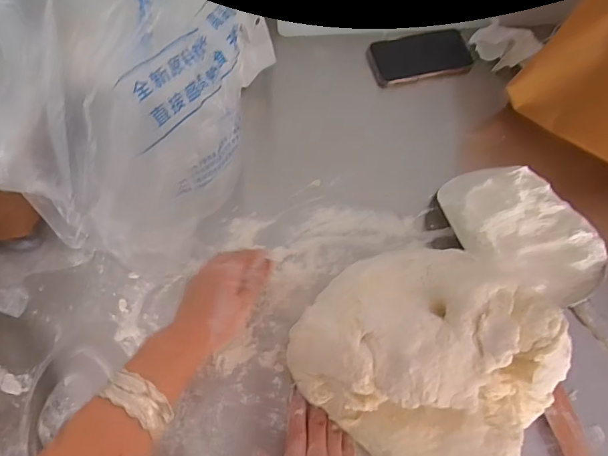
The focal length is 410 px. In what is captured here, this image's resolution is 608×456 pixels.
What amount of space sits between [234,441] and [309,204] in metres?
0.276

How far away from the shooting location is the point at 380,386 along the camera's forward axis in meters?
0.357

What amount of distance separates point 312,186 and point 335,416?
0.265 metres

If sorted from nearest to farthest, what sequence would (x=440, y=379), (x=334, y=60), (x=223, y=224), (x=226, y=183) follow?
(x=440, y=379)
(x=226, y=183)
(x=223, y=224)
(x=334, y=60)

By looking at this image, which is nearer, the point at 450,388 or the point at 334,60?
the point at 450,388

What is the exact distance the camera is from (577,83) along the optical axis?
0.487 m

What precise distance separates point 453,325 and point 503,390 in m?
0.092

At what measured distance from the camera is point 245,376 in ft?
1.414

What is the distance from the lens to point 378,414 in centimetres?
38.1

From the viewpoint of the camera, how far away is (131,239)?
0.365 meters

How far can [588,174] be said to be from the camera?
57.1cm

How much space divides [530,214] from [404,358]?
9.37 inches

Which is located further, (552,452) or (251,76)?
(251,76)

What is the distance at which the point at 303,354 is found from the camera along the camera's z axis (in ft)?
1.268

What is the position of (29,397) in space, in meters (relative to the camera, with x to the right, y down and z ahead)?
(-0.285, 0.176, 0.399)

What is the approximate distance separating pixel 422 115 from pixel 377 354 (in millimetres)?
341

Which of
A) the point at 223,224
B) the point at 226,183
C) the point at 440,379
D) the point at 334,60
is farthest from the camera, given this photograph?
the point at 334,60

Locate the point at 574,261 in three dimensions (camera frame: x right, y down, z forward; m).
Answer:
(0.278, 0.034, 0.451)

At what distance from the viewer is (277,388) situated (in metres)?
0.432

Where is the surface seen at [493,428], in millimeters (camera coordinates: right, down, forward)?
(168, 179, 382)

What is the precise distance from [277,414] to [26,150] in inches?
14.61

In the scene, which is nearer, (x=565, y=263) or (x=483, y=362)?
(x=483, y=362)

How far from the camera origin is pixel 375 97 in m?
0.571
